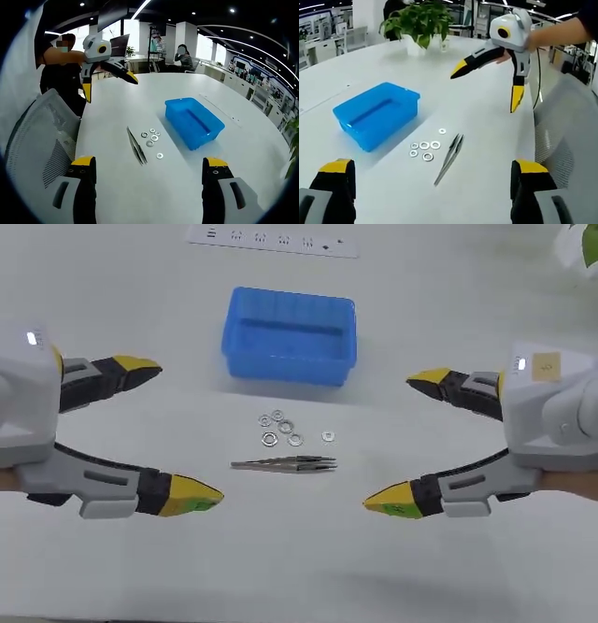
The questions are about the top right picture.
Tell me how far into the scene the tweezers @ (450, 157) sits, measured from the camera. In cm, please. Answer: 25.2 cm.
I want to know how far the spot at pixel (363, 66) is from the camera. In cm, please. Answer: 58.9 cm.
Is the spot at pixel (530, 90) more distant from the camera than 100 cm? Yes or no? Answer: No.
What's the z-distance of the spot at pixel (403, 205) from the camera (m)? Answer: 0.169 m.
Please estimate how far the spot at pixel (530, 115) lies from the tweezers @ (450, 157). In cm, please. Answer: 27.9 cm.
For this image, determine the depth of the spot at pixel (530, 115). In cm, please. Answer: 38.0 cm.
